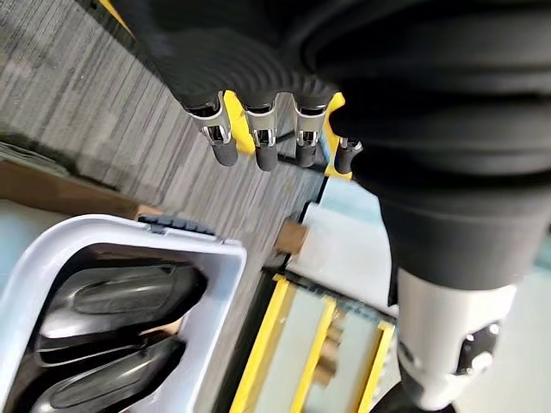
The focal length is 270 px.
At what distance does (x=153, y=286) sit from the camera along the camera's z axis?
1.442 feet

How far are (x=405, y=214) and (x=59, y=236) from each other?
28.6 centimetres

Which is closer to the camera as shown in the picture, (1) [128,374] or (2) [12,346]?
(2) [12,346]

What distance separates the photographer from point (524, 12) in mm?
37

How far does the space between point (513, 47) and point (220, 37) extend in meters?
0.06

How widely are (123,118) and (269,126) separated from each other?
2.424ft

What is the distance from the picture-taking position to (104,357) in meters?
0.37

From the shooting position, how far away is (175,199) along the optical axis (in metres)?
0.94

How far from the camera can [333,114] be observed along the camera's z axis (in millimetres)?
72

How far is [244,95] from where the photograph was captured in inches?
3.77

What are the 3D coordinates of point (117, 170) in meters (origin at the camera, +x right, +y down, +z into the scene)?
(-0.447, -0.140, 0.739)

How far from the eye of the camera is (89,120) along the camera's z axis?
2.145 feet

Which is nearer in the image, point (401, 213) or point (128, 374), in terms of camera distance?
point (401, 213)

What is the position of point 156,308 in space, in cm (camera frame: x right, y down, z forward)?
(-21.1, 14.7, 45.8)

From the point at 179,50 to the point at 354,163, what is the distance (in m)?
0.06

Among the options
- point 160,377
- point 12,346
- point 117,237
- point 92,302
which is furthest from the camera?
point 160,377

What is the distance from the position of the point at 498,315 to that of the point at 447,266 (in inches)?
0.75

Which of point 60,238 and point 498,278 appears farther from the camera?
point 60,238

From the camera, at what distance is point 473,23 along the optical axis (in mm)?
39

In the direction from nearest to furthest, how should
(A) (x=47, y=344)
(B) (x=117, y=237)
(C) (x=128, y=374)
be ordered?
(B) (x=117, y=237), (A) (x=47, y=344), (C) (x=128, y=374)

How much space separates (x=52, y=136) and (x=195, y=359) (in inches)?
22.56

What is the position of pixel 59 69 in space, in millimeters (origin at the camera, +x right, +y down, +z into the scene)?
(-477, -329, 579)

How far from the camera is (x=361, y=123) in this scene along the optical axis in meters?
0.06
